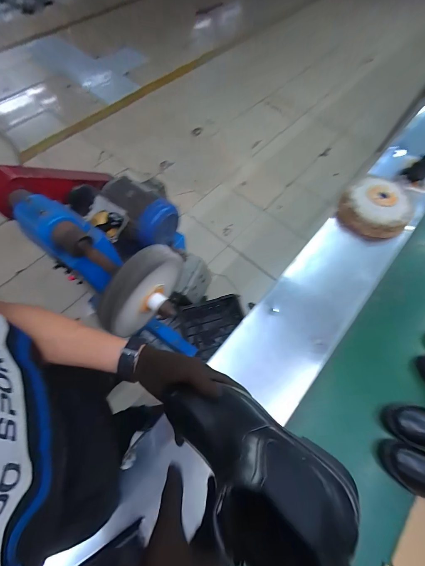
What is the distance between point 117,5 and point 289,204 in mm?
1868

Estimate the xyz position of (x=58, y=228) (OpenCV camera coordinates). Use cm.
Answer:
(-42.9, -15.2, 68.8)

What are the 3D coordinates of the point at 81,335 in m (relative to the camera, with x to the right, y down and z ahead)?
(-0.204, 0.082, 0.387)

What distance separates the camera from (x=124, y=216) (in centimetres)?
91.3

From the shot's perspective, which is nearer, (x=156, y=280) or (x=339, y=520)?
(x=339, y=520)

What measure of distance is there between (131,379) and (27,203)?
0.591 meters

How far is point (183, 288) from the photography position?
1.190 meters

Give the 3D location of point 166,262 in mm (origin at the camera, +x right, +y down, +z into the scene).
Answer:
(-110, -48, 587)

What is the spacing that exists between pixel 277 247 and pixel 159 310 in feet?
4.063

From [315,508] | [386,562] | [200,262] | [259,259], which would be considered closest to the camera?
[315,508]

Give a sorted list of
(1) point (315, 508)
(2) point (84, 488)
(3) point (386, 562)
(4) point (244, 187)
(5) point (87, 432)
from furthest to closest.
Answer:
1. (4) point (244, 187)
2. (3) point (386, 562)
3. (5) point (87, 432)
4. (2) point (84, 488)
5. (1) point (315, 508)

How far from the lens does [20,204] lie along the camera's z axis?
0.677 metres

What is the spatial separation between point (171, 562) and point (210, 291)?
1.342 metres

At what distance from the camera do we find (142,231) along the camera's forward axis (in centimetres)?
100.6

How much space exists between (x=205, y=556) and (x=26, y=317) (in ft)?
1.230

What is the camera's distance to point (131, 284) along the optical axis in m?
0.563

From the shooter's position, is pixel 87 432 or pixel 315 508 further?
pixel 87 432

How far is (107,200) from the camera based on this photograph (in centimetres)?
91.6

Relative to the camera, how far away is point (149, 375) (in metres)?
0.380

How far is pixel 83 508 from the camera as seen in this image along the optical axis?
1.312 feet

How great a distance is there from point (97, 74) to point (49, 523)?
289.8 cm

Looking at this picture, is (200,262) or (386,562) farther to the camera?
(200,262)

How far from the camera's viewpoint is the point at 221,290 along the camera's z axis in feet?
5.133
